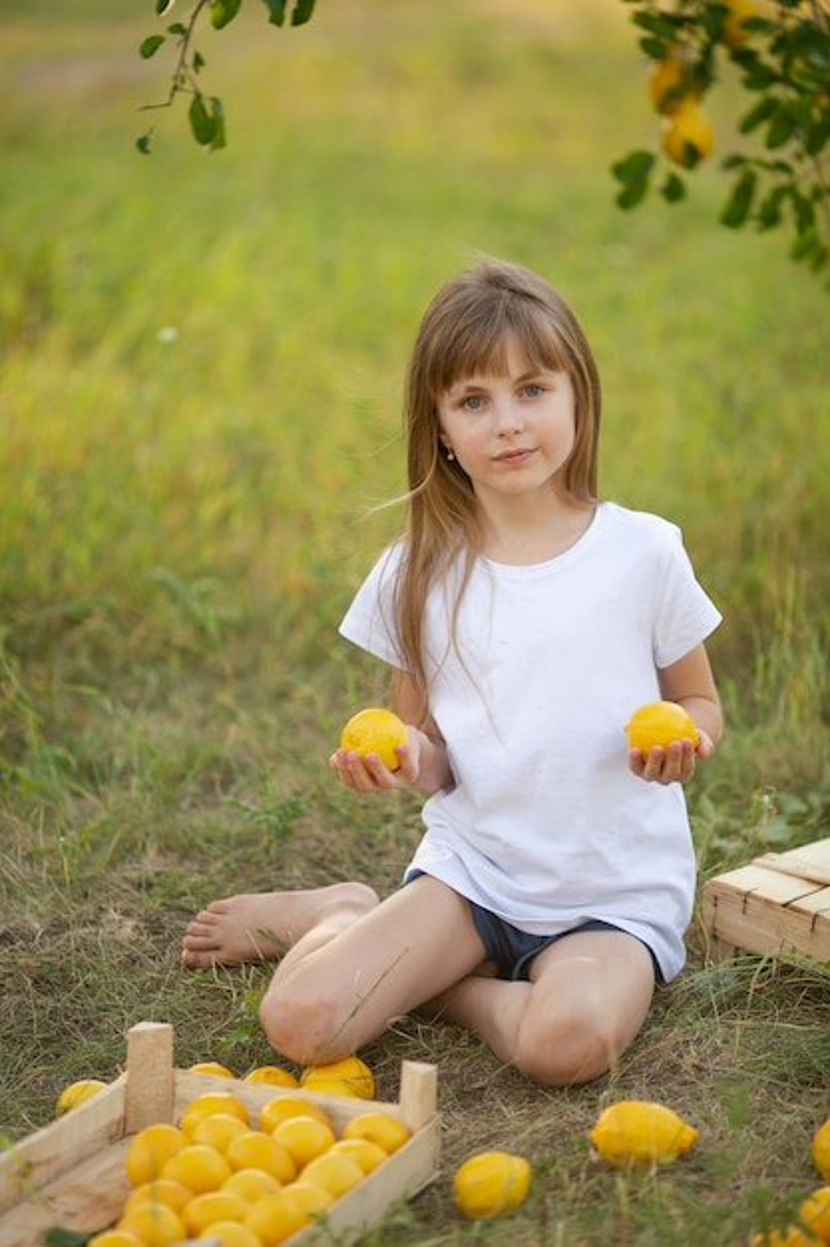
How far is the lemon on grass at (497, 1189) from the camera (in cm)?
202.7
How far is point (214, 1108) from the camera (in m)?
2.080
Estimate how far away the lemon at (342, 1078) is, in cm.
222.6
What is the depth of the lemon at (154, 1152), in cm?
200.8
